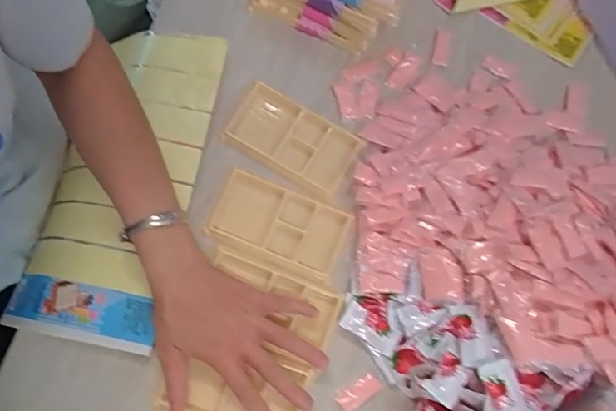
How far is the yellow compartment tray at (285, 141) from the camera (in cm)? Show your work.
Opposite edges: (237, 108), (349, 174)
Actual size ≈ 13.3 cm
Size in the image = √((349 − 237)² + (174 − 108)²) = 130 px
Focal length ≈ 470 px
Depth = focal length × actual size / size in the image = 470 × 13.3 / 130 = 48.1 cm
